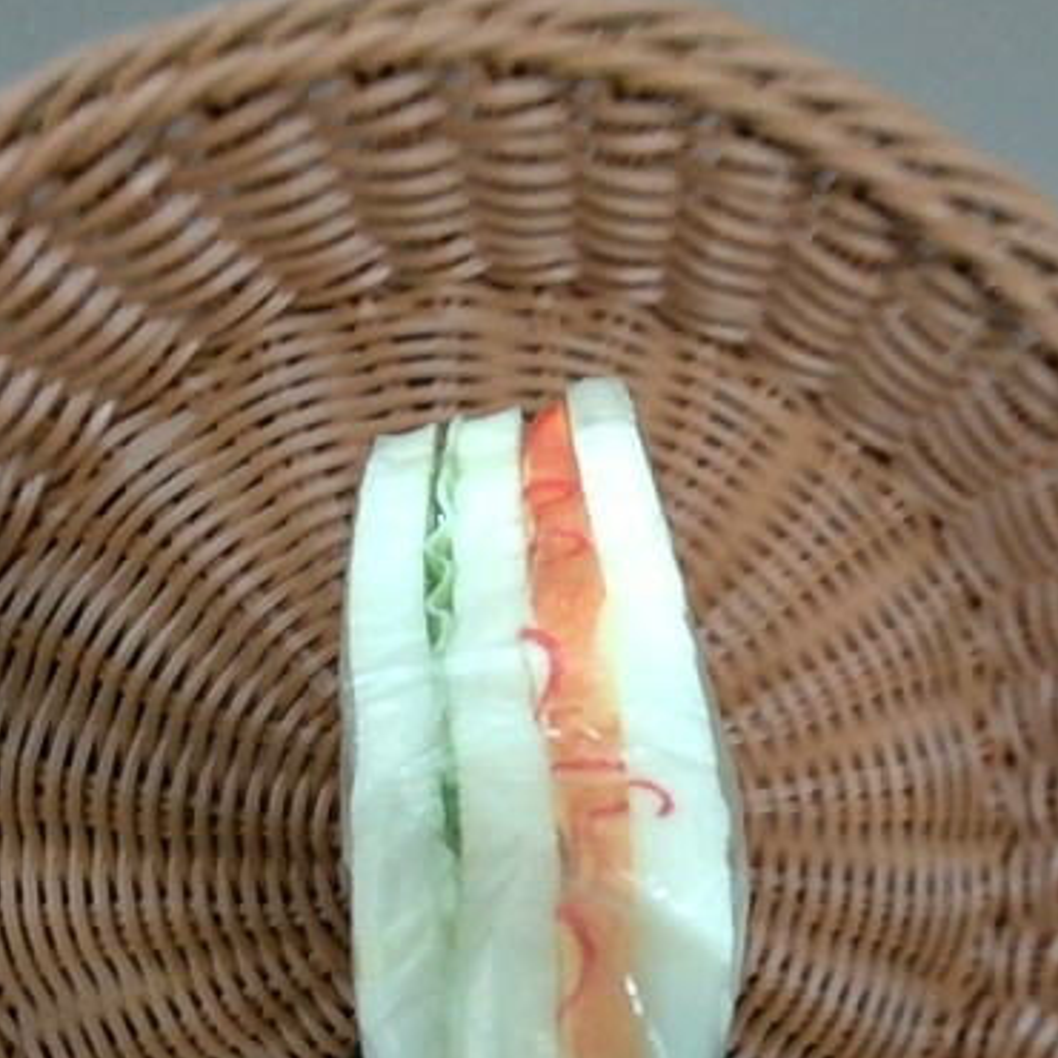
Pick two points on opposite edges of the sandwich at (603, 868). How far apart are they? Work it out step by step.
Physical size ≈ 4.9 cm
Opposite edges: (351, 874), (746, 866)
Size in pixels = √((746 − 351)² + (874 − 866)²) = 395 px
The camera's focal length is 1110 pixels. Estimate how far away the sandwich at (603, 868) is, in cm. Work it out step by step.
Distance from the camera = focal length × physical size / size in pixels = 1110 × 4.9 / 395 = 13.8 cm
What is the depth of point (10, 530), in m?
0.215
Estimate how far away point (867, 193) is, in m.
0.183
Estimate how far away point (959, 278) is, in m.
0.187
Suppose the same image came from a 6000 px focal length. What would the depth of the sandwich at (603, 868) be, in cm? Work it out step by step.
Distance from the camera = focal length × physical size / size in pixels = 6000 × 4.9 / 395 = 74.4 cm
